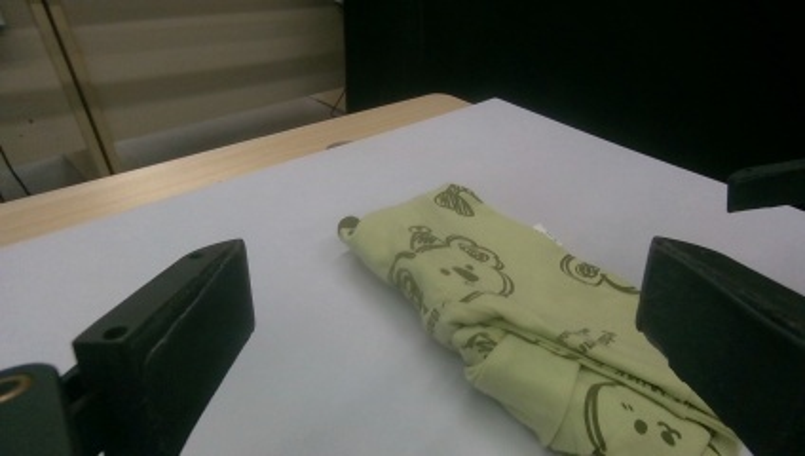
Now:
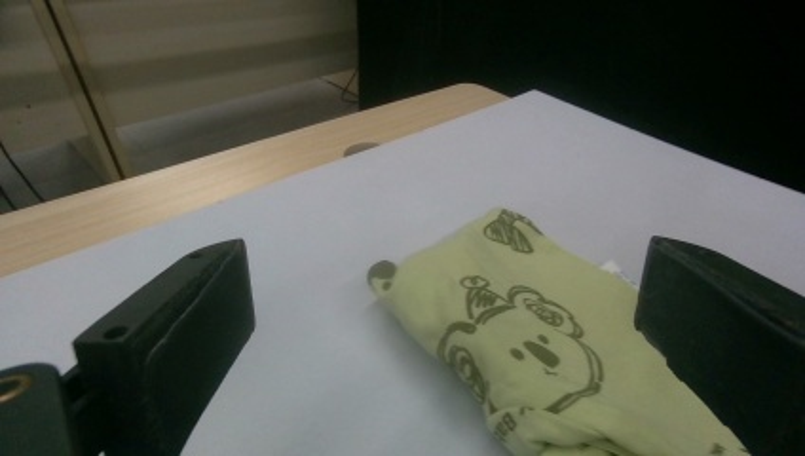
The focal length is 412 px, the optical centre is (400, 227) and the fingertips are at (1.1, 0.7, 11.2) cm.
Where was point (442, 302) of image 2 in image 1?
[392, 241]
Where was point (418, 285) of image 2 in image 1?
[375, 231]
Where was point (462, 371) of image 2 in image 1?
[405, 288]
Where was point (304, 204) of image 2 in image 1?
[287, 184]
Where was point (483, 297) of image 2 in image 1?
[424, 238]
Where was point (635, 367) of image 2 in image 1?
[538, 287]
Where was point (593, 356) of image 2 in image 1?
[508, 280]
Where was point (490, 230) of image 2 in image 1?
[440, 199]
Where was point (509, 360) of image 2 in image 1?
[438, 274]
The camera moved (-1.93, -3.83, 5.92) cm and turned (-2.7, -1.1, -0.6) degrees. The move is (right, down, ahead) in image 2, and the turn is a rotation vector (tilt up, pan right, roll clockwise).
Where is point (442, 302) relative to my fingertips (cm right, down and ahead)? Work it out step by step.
Same point in image 1: (392, 241)
Lens distortion: small
Without the rotation = (392, 241) rotated by (2.7, 1.1, 0.6) degrees = (400, 222)
Shift in y = 222 - 302 = -80 px
Pixels from centre = 222 - 227 = -5 px
Depth = (focal length · move down - pixels from centre · move ahead) / shift = (412 · (-3.83) - (-5) · 5.92) / (-80) = (-1577.96 - (-29.6)) / (-80) = -1548.36 / (-80) = 19.4 cm
Right of the camera = (x - centre x) · depth / focal length = (442 - 400) · 19.4 / 412 = 2.0 cm
Down from the camera = (y - centre y) · depth / focal length = (302 - 227) · 19.4 / 412 = 3.5 cm
From the fingertips = (right, down, depth) - fingertips = (2.0, 3.5, 19.4) - (1.1, 0.7, 11.2) = (0.9, 2.8, 8.2) cm
Between the fingers? no
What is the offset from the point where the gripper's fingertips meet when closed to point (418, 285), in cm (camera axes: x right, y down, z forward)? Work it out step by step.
Same point in image 1: (375, 231)
Lens distortion: small
Without the rotation = (375, 231) rotated by (2.7, 1.1, 0.6) degrees = (383, 211)
Shift in y = 211 - 285 = -74 px
Pixels from centre = 211 - 227 = -16 px
Depth = (focal length · move down - pixels from centre · move ahead) / shift = (412 · (-3.83) - (-16) · 5.92) / (-74) = (-1577.96 - (-94.72)) / (-74) = -1483.24 / (-74) = 20.0 cm
Right of the camera = (x - centre x) · depth / focal length = (418 - 400) · 20.0 / 412 = 0.9 cm
Down from the camera = (y - centre y) · depth / focal length = (285 - 227) · 20.0 / 412 = 2.8 cm
From the fingertips = (right, down, depth) - fingertips = (0.9, 2.8, 20.0) - (1.1, 0.7, 11.2) = (-0.2, 2.1, 8.8) cm
Between the fingers? no
